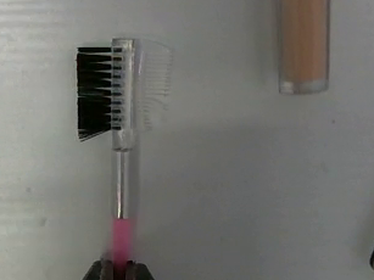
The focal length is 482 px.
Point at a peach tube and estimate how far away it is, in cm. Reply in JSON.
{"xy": [303, 0], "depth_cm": 11.7}
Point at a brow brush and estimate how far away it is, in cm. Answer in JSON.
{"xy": [118, 97], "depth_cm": 13.0}
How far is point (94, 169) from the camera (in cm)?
13.9
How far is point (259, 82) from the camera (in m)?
0.131
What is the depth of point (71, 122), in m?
0.134
